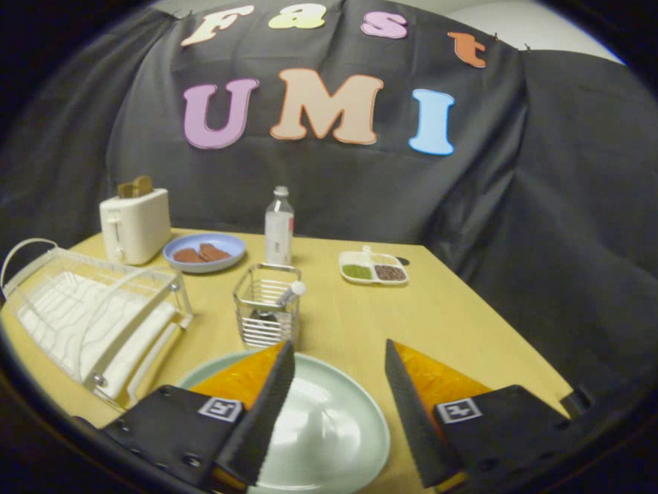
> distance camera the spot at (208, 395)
About 7.1 cm.
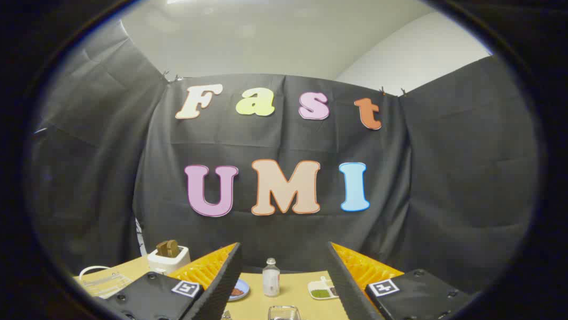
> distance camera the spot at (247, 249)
About 74.3 cm.
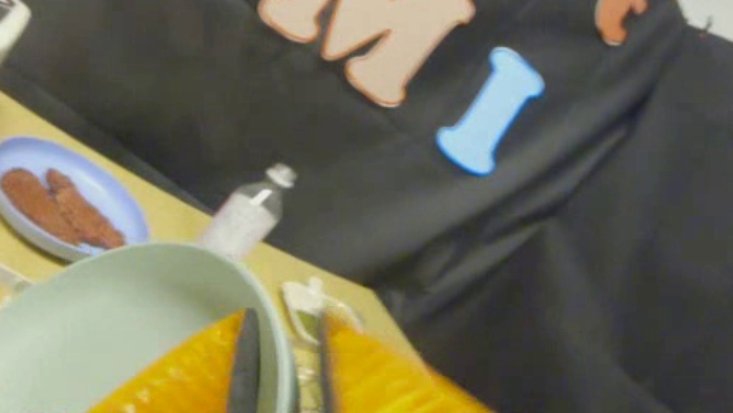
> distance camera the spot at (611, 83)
About 113.7 cm.
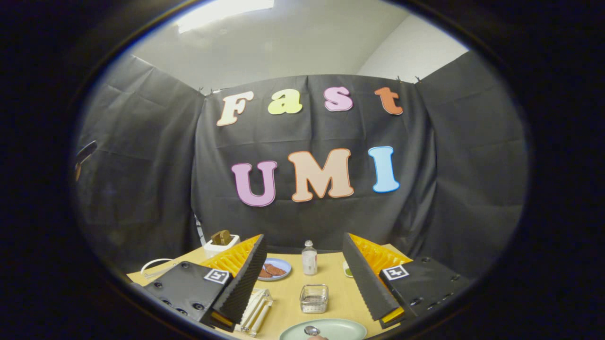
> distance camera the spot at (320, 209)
About 83.9 cm.
